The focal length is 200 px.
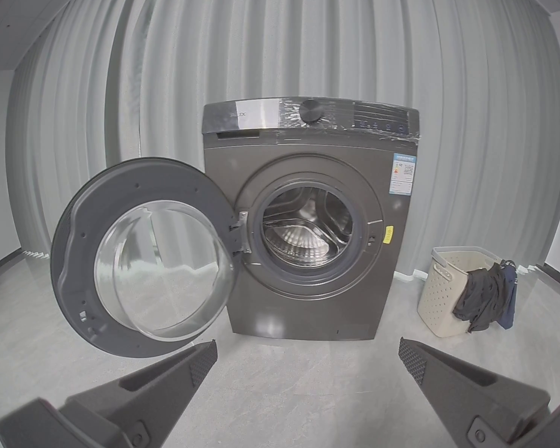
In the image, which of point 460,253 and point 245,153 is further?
point 460,253

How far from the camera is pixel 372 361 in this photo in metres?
0.57

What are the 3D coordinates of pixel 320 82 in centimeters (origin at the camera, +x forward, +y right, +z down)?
(83.1, 17.6, -69.0)

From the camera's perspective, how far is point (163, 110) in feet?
3.20

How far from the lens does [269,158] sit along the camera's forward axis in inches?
19.84

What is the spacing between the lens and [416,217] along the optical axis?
0.97 metres

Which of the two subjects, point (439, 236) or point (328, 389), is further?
point (439, 236)

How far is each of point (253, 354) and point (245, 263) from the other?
1.203 feet

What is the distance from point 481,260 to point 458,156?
1.931 ft

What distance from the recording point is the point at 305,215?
0.84 m

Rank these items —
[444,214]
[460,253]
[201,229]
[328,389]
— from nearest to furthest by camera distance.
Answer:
[201,229] → [328,389] → [460,253] → [444,214]

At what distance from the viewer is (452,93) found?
74.3 centimetres

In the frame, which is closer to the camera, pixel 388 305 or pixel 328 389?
pixel 328 389

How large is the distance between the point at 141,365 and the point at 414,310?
1271mm

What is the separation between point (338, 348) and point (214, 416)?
0.50 metres

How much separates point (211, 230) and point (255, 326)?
17.64 inches

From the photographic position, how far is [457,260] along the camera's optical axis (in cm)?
71.7

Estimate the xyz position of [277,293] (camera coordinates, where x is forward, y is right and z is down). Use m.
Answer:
(0.629, -0.011, 0.231)

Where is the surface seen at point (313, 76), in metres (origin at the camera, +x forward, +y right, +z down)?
(0.844, 0.144, -0.735)

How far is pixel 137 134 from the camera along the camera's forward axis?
98.6 cm

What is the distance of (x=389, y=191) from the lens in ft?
1.56

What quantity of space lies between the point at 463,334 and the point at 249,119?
1195 millimetres

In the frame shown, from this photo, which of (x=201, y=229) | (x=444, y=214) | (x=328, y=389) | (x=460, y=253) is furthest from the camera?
(x=444, y=214)
